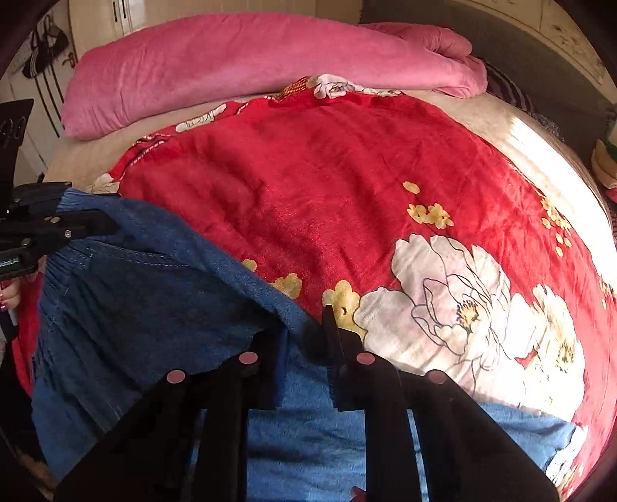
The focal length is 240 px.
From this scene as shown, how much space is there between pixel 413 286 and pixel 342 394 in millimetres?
104

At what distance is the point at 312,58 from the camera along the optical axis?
345 millimetres

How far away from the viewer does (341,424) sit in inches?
4.26

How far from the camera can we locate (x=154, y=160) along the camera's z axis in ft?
0.781

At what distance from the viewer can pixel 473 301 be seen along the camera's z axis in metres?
0.142

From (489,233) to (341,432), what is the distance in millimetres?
218

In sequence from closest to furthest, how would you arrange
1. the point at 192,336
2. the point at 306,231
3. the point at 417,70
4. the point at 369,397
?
1. the point at 369,397
2. the point at 192,336
3. the point at 306,231
4. the point at 417,70

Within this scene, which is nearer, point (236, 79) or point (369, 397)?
point (369, 397)

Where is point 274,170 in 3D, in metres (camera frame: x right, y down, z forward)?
(-0.028, -0.074, 0.198)

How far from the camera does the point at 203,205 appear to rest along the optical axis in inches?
7.67

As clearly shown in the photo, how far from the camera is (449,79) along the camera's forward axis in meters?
0.445

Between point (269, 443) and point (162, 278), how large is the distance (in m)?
0.122

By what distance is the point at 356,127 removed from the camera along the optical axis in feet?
0.882

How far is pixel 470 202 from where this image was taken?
205mm

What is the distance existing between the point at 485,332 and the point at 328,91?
1.243 ft

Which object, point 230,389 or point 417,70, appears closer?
point 230,389

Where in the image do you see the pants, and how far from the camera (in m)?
(127, 309), 0.129 m

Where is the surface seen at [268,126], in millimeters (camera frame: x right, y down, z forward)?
(-48, -160, 265)

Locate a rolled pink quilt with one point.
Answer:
[239,65]
